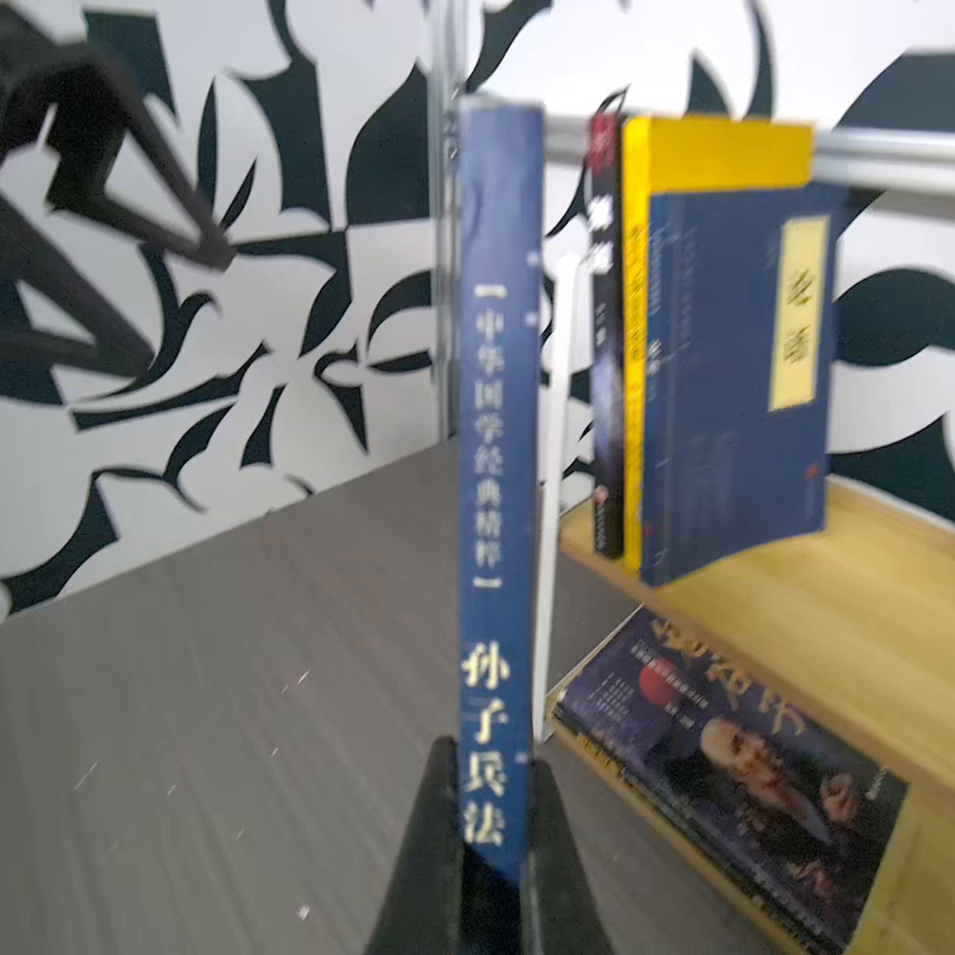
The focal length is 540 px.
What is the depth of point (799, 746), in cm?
37.9
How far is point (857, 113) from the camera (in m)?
0.392
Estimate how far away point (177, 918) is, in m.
0.341
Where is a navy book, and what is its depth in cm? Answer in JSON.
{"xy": [742, 250], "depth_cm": 25.6}
